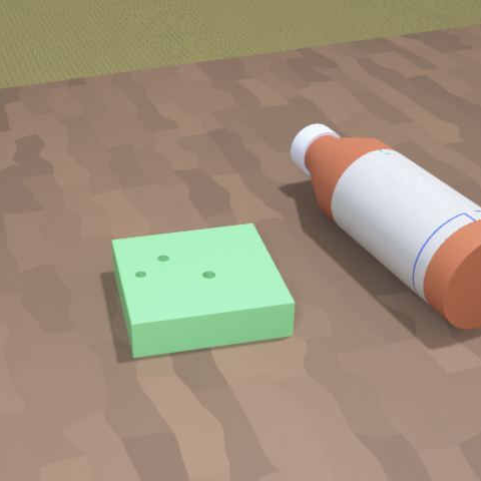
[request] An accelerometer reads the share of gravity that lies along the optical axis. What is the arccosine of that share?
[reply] About 58 degrees
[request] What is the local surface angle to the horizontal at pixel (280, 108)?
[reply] About 0 degrees
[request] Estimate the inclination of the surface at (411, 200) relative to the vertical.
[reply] About 61 degrees
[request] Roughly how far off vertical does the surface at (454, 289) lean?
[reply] About 0 degrees
